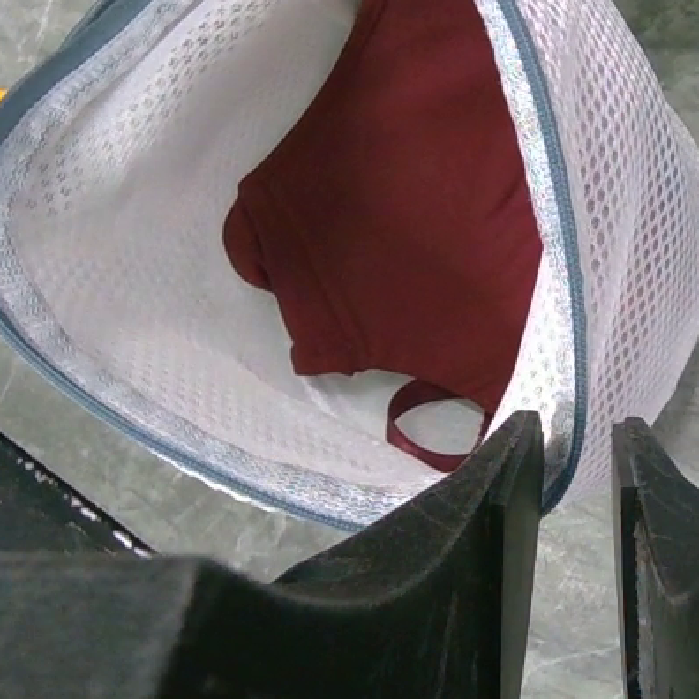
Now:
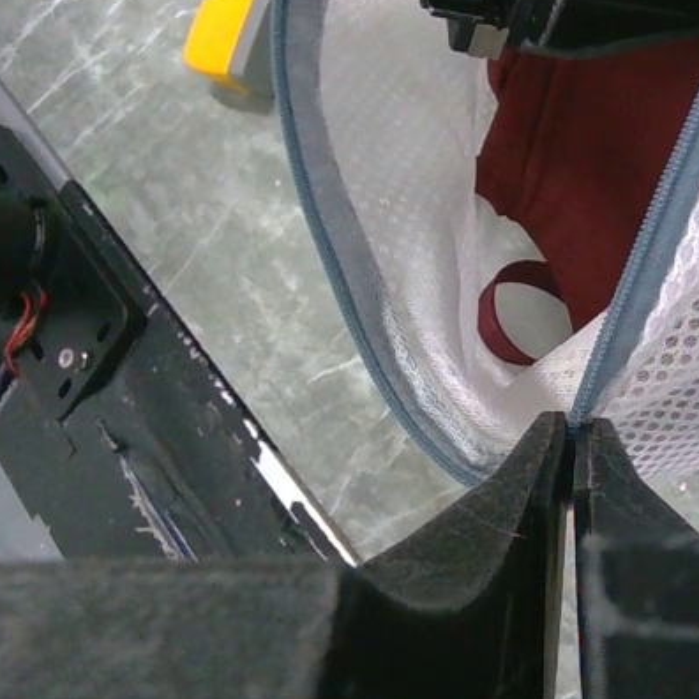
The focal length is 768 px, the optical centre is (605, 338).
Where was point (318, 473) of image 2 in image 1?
hidden
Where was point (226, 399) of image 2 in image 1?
[89, 516]
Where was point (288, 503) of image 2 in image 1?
hidden
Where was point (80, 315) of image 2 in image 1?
out of view
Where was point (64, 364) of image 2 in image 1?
out of view
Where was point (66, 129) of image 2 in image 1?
out of view
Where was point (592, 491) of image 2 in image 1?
on the gripper
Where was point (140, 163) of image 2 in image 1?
out of view
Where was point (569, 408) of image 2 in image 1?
moved
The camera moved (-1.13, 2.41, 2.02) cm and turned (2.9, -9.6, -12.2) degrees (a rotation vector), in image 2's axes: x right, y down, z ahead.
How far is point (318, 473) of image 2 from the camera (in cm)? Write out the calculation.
Match in image 1: hidden, so can't triangulate
Depth by eye ≈ 31.2 cm
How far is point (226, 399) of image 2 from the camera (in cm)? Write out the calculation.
Match in image 1: (89, 516)
Lens distortion: small
Without the rotation = (89, 516) rotated by (-2.9, 9.6, 12.2) degrees = (227, 447)
Shift in y = 447 - 399 = 48 px
Pixels from centre = 447 - 338 = 109 px
Depth = (focal length * move down - pixels from centre * move ahead) / shift = (768 * 2.41 - 109 * 2.02) / 48 = (1850.88 - 220.18) / 48 = 1630.7 / 48 = 34.0 cm
